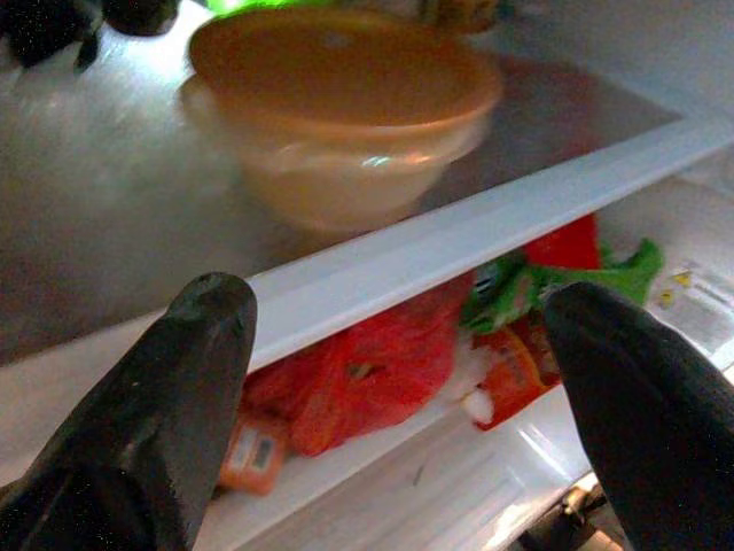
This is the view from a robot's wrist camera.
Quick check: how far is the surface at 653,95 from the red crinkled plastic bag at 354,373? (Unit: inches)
12.5in

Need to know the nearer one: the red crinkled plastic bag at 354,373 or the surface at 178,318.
the surface at 178,318

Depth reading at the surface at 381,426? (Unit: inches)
13.4in

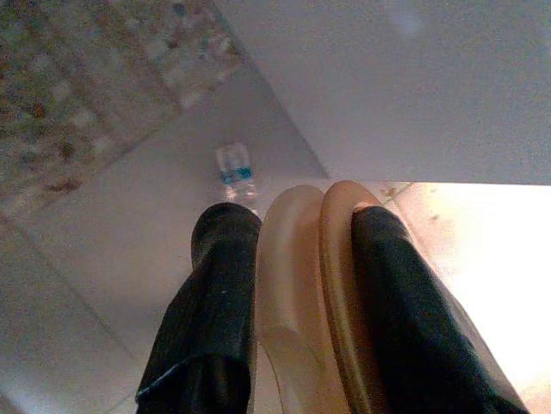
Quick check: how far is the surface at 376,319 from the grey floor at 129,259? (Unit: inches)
25.6in

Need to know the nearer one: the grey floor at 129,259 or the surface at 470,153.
the surface at 470,153

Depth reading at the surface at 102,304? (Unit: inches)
25.0in

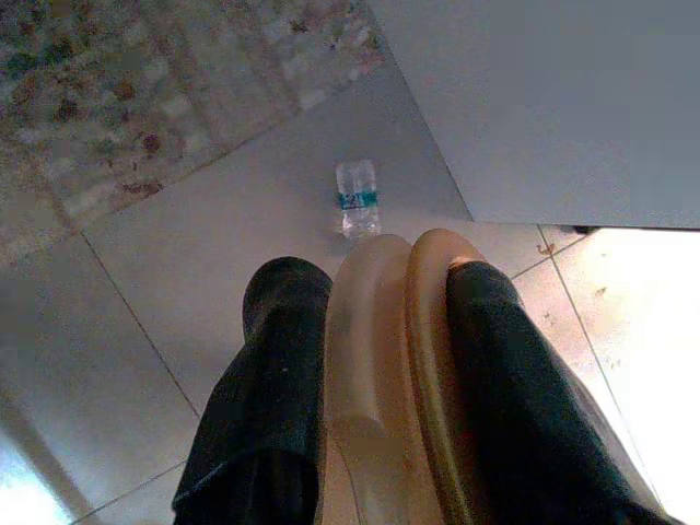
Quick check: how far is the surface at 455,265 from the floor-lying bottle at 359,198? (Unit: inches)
21.7in

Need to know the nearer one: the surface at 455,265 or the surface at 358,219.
the surface at 455,265

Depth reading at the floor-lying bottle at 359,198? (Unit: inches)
24.8in

